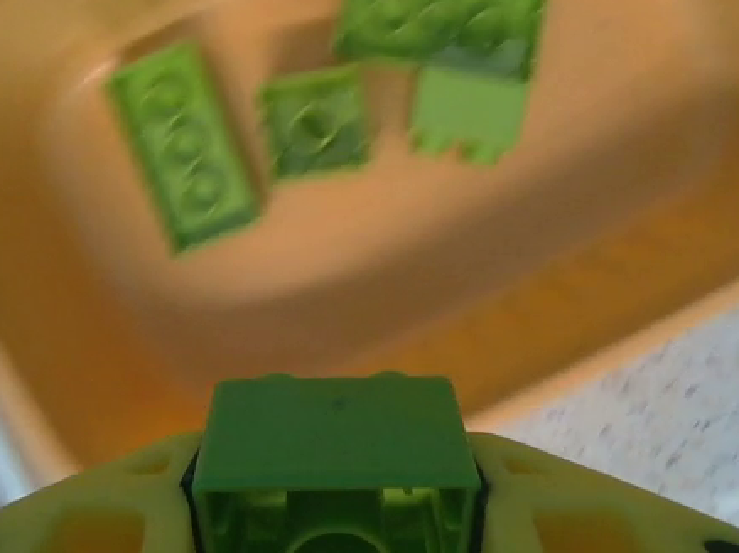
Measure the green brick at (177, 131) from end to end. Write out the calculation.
Physical size ≈ 6.3 cm
Edges: (147, 57), (220, 235)
Size in the image = √((220 - 147)² + (235 - 57)²) = 192 px
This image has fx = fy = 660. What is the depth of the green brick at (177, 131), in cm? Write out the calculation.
Distance = focal length · physical size / size in the image = 660 · 6.3 / 192 = 21.7 cm
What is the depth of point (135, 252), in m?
0.230
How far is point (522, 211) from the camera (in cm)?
22.3
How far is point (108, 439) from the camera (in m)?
0.191
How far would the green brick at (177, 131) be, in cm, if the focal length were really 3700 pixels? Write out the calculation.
Distance = focal length · physical size / size in the image = 3700 · 6.3 / 192 = 121.4 cm
